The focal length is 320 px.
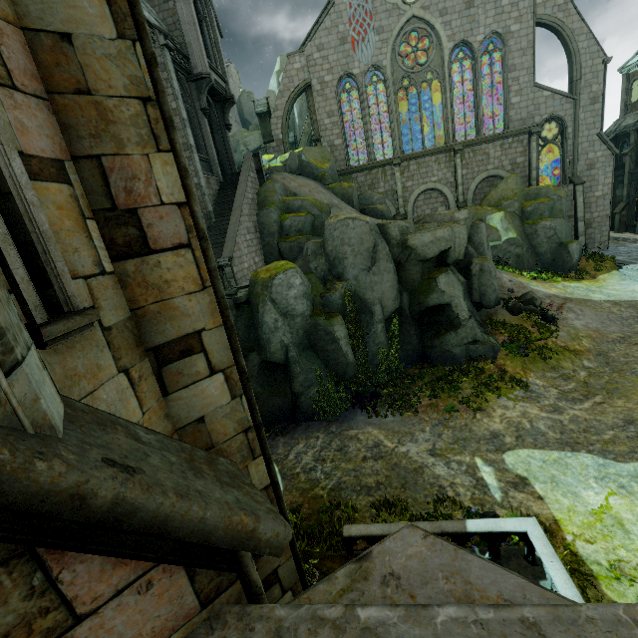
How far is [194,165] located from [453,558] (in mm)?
19781

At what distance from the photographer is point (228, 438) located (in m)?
3.87

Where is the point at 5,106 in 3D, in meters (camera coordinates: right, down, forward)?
(-2.19, -1.49, 2.23)

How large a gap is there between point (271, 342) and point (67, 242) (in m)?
10.7

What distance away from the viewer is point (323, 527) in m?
8.37

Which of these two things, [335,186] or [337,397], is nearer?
[337,397]

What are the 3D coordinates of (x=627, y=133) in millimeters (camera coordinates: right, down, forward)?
(28275, -17038, 29234)

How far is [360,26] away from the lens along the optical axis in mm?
24516

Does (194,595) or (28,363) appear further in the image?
(194,595)

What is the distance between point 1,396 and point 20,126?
7.15 ft

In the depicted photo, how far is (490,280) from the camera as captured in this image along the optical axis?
17.6 m

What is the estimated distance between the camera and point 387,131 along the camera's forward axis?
58.0 meters

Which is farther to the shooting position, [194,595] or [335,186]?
[335,186]

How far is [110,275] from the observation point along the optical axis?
9.55ft

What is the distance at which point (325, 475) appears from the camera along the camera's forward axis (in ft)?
35.7

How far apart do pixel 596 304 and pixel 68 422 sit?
2500 centimetres

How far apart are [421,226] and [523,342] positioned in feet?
25.1

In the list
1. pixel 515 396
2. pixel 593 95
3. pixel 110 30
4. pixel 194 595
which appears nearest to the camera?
pixel 194 595

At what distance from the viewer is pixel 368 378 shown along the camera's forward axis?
1577 centimetres

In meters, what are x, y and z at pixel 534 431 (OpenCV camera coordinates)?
(7.56, 3.93, 11.17)

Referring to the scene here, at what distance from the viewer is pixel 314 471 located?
36.7ft

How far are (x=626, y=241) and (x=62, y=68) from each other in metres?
39.6

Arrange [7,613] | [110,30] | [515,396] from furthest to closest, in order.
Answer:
[515,396]
[110,30]
[7,613]
